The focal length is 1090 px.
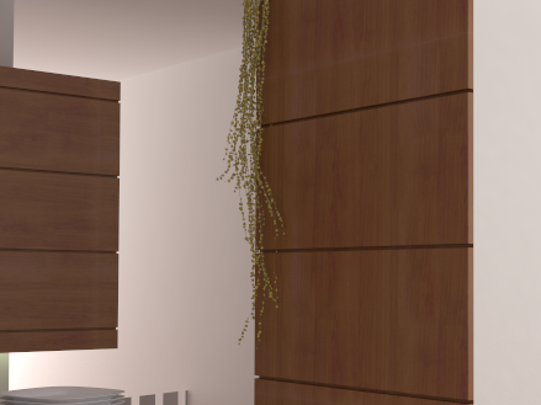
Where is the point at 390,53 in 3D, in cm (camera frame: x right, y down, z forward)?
(33, -41, 306)

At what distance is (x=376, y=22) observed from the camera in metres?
3.11

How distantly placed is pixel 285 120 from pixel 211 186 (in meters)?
3.33

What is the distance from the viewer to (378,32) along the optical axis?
10.2ft

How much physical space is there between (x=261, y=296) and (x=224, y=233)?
313cm

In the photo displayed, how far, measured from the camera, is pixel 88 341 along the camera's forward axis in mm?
4774

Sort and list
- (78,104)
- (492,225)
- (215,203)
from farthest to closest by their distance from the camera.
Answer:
(215,203), (78,104), (492,225)

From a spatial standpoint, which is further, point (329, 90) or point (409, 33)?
point (329, 90)

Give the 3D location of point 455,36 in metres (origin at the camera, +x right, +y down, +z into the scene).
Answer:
(0.48, -0.43, 2.87)

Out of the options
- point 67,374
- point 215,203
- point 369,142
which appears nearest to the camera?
point 369,142

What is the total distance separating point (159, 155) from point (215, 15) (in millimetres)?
1630

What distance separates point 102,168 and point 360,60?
6.57ft

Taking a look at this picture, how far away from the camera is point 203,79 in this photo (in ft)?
22.4

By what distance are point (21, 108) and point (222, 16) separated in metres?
1.52

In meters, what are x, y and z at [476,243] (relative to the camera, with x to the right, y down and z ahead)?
(0.53, 0.11, 2.81)

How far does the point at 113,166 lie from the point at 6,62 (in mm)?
703

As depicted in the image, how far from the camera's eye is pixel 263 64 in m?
3.44

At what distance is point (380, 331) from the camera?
9.94ft

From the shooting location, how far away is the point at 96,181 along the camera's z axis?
484 centimetres

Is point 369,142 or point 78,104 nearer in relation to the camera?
point 369,142

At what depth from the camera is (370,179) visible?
309cm

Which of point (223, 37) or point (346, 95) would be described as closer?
point (346, 95)

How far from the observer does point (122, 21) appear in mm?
5919
